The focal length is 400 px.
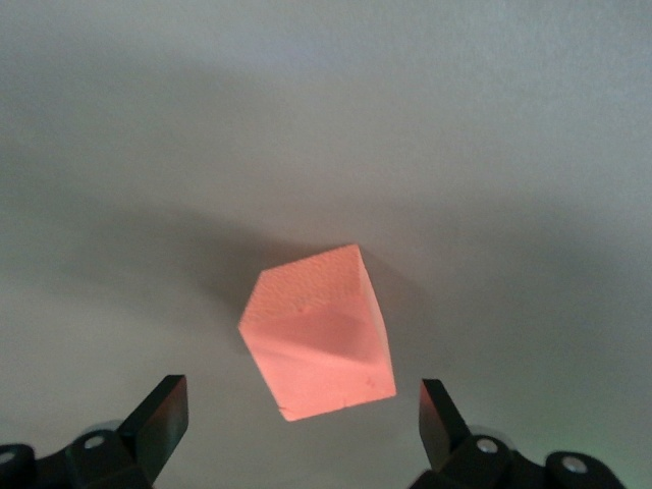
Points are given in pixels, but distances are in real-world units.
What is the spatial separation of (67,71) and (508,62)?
8.20 inches

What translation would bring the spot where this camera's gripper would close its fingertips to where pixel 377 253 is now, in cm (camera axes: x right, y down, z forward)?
(3.8, -6.0, 5.9)

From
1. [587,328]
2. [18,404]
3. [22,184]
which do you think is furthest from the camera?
[18,404]

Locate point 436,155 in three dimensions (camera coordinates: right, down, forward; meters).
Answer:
(0.054, -0.047, 0.199)

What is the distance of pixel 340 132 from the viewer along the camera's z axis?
19.6cm

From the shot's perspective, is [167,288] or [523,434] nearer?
[167,288]

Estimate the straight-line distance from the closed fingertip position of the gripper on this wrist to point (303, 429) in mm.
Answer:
142

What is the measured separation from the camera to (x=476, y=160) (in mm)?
199

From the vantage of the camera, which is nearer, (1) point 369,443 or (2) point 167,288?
(2) point 167,288

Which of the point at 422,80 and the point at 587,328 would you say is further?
the point at 587,328

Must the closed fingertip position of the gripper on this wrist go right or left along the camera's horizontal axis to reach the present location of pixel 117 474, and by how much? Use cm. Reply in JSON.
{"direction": "left", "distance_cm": 3.5}

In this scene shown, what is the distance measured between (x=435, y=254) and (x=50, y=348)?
25.9 centimetres

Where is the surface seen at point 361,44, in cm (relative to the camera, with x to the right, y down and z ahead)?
(1.5, -9.3, 17.9)

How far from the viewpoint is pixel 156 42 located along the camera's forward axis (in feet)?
0.59

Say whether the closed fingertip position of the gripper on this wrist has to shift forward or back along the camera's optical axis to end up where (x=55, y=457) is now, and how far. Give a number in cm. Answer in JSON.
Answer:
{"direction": "back", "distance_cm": 6.0}

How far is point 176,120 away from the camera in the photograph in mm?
196

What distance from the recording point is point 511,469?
0.322 feet

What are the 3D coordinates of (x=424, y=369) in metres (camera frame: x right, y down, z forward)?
(0.063, 0.079, 0.259)

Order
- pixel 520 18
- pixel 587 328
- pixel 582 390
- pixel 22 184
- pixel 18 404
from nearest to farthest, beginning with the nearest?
1. pixel 520 18
2. pixel 22 184
3. pixel 587 328
4. pixel 582 390
5. pixel 18 404

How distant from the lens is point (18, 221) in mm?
223

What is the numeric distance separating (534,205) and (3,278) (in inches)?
12.33

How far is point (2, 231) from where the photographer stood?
22.6cm

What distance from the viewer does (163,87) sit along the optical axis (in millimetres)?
189

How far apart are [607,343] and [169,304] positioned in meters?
0.28

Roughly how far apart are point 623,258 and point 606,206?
0.118 feet

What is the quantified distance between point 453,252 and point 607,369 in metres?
0.14

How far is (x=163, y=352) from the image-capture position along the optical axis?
0.26 m
